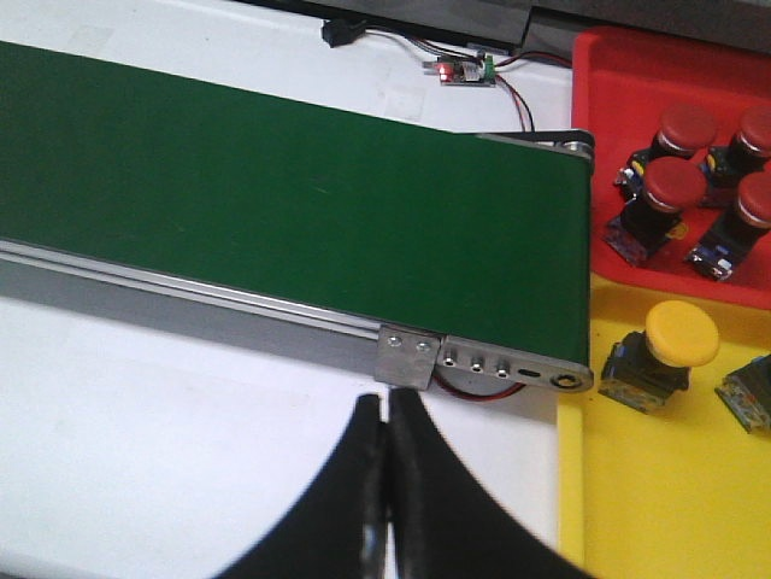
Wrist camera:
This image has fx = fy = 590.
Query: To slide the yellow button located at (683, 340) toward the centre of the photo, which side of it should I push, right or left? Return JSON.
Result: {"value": "right"}
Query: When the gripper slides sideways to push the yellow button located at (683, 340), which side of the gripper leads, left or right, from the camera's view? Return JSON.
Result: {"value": "right"}
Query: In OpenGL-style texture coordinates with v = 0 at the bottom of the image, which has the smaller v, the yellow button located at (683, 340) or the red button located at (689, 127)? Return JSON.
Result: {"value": "the yellow button"}
